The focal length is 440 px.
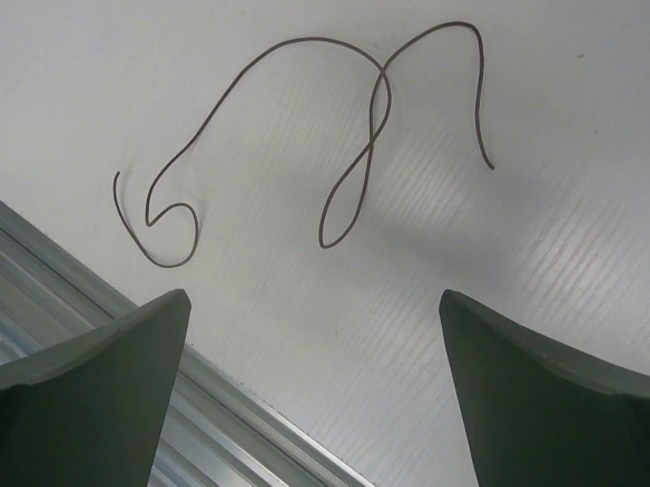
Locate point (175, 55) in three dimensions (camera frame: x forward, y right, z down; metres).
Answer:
(0.286, -0.099, -0.125)

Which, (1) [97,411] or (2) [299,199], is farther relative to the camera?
(2) [299,199]

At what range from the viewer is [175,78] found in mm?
287

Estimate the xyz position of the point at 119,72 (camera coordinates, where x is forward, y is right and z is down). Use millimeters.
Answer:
(300, -144, -120)

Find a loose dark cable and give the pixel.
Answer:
[372, 118]

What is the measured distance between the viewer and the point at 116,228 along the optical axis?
31.4 centimetres

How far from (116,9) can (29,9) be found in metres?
0.082

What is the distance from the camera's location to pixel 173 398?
1.021 ft

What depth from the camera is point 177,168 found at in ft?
0.960

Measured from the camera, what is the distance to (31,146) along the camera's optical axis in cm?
33.2

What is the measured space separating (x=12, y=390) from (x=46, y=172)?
32.6 cm

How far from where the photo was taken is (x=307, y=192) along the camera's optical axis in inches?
10.46

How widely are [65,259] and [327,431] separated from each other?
0.241 meters

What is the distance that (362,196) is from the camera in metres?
0.254

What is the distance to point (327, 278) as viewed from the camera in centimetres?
26.6

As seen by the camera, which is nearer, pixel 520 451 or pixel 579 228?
pixel 520 451

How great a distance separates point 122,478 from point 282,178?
19.7 cm

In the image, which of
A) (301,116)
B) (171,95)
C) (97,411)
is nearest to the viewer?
(97,411)
